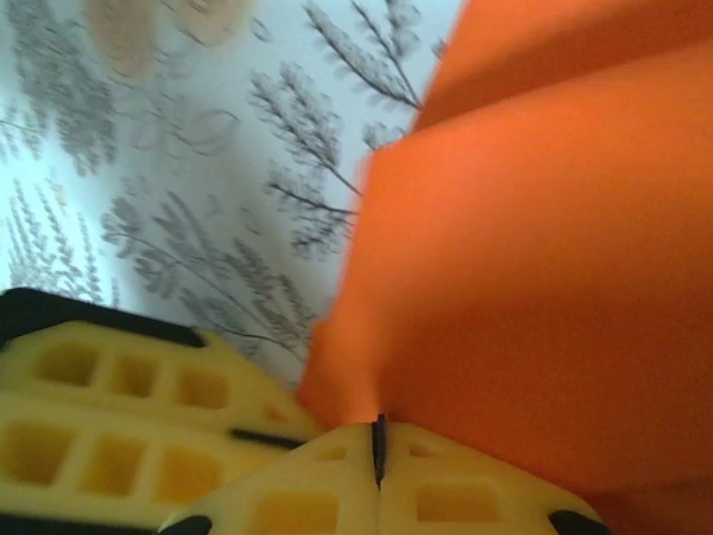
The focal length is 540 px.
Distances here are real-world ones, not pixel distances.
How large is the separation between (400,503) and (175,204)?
0.308 feet

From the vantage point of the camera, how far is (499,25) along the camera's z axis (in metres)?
0.062

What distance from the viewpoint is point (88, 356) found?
0.103 meters

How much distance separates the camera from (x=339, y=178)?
0.292ft

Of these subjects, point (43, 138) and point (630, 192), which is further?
point (43, 138)

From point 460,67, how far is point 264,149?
4.6cm

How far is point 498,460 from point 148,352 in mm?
68

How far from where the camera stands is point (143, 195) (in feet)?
0.475

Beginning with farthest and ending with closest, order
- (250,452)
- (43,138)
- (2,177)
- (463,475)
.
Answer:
(2,177) > (43,138) > (250,452) > (463,475)

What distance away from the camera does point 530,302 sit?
0.063 m

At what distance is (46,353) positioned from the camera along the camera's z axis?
0.322 ft

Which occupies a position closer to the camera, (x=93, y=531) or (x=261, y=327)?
(x=93, y=531)

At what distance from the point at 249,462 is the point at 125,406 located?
0.077ft

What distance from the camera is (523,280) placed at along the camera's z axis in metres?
0.063

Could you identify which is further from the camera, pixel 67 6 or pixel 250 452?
pixel 67 6

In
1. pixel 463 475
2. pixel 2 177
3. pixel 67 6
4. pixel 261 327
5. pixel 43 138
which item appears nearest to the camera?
pixel 463 475

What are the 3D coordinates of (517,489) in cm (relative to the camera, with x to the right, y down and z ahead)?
(2.0, 2.8, 6.8)

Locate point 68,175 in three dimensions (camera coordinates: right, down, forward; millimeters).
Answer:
(-97, -31, 183)

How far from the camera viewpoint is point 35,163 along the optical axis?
0.207 meters

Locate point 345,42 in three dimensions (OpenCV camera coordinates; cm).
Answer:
(-0.2, -3.4, 8.0)

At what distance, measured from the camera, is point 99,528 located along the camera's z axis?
0.253 feet

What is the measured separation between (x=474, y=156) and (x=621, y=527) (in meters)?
0.048
